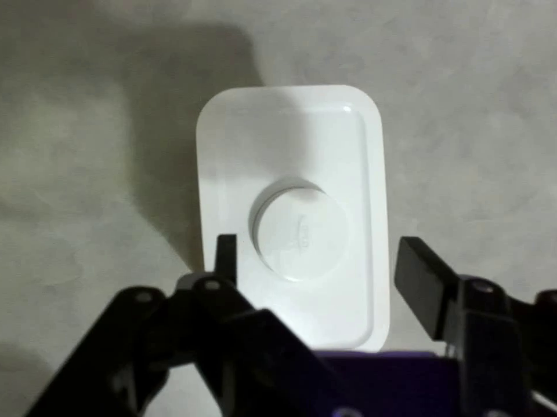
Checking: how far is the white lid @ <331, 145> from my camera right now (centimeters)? 23.7 cm
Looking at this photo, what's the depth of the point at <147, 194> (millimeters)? 369 mm
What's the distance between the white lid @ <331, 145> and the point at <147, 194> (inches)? 7.8 in
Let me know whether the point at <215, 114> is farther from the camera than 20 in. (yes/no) no
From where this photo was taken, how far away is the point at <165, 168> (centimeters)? 37.1 cm
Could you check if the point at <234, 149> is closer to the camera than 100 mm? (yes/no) no
